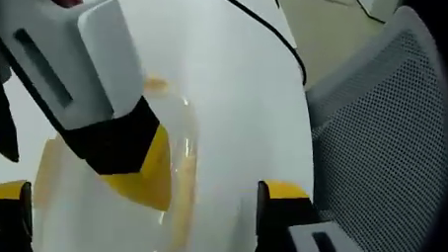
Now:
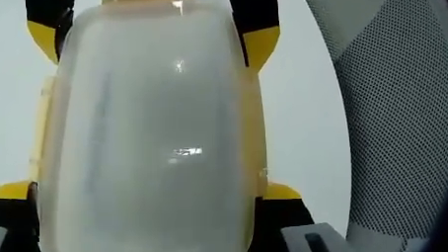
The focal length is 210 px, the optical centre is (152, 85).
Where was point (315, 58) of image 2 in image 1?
hidden
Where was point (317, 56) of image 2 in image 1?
hidden
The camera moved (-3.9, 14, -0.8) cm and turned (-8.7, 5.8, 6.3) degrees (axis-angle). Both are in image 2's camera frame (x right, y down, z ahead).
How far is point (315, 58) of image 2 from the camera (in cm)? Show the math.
Same point in image 1: hidden, so can't triangulate
Estimated depth ≈ 16.9 cm
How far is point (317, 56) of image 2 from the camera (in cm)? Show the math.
Same point in image 1: hidden, so can't triangulate
Estimated depth ≈ 17.0 cm
